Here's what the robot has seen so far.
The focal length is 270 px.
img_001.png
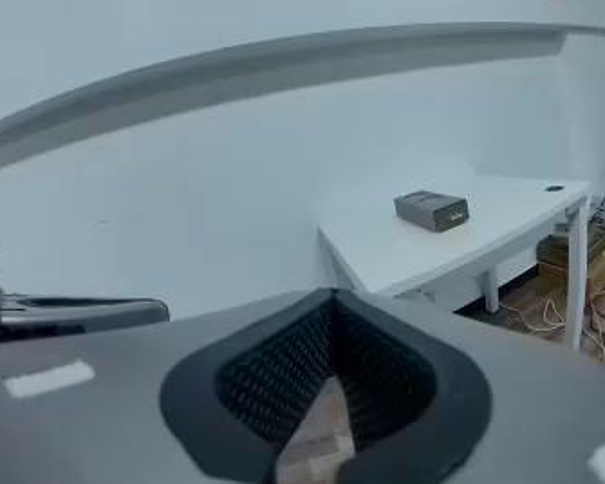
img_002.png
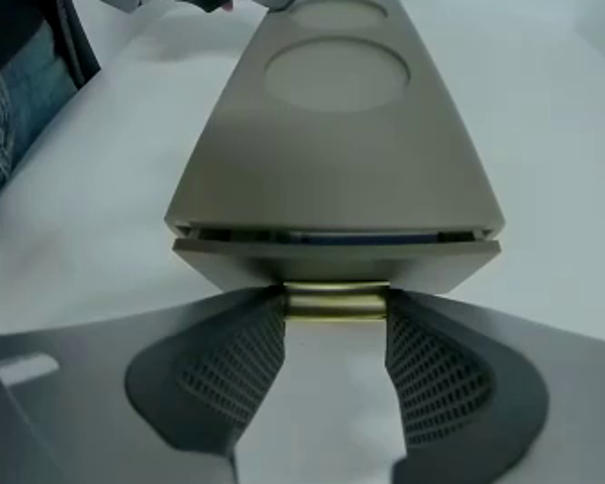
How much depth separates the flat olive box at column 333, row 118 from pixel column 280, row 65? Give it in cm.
2.4 centimetres
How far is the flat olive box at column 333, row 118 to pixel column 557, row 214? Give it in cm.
17.8 centimetres
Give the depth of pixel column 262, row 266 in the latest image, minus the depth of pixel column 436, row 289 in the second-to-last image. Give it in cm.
-50.0 centimetres
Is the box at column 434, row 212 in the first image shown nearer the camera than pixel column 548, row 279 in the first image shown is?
Yep
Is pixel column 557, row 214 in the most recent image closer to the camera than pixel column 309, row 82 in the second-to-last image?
Yep
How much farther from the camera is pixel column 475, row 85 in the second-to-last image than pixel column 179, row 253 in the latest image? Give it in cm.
94.5 centimetres
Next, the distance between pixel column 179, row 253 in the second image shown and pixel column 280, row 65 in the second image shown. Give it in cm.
11.2 centimetres
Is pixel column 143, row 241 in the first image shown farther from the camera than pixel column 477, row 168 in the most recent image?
Yep
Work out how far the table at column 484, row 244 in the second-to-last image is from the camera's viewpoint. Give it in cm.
58.3 centimetres
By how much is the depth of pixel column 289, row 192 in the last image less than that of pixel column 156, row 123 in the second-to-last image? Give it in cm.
88.4 centimetres
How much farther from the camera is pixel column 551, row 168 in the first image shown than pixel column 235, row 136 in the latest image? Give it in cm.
111.9 centimetres
